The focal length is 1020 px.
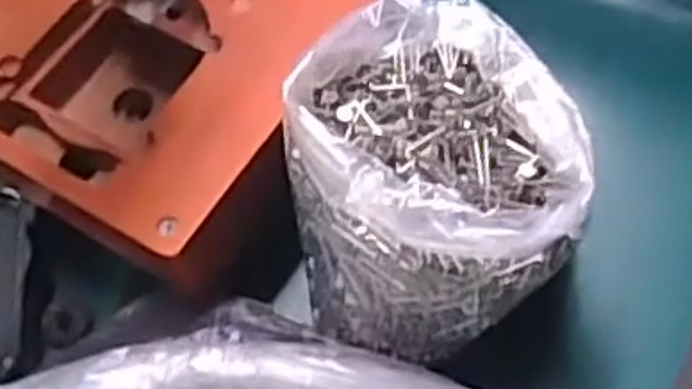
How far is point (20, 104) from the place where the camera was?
1.386 ft

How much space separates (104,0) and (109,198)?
0.101 m

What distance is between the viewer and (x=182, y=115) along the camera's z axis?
1.301 ft

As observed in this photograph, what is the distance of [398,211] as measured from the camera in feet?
1.066

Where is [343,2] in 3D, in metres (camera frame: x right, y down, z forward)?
(-0.001, -0.078, 0.415)

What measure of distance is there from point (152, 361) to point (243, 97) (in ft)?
0.354

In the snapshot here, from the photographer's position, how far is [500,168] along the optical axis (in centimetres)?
35.5

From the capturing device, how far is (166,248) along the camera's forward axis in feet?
1.232

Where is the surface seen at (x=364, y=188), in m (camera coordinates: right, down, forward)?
(0.006, -0.002, 0.333)

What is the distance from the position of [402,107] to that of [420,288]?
6.9cm

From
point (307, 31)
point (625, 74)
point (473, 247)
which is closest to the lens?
point (473, 247)

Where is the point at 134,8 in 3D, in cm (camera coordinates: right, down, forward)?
(-8.9, -7.9, 43.9)

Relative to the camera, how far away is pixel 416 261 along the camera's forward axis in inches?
13.37

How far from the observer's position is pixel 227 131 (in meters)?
0.390

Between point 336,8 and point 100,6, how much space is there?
0.339 ft

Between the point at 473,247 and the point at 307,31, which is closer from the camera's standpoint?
the point at 473,247

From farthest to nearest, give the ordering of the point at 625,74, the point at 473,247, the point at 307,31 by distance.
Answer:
the point at 625,74
the point at 307,31
the point at 473,247

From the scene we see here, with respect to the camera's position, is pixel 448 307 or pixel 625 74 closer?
pixel 448 307

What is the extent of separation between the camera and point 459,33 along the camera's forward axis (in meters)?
0.379

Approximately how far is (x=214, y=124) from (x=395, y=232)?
0.099 meters

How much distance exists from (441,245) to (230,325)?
0.097 m

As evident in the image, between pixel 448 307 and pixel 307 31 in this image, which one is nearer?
pixel 448 307

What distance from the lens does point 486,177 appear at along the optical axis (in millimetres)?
354
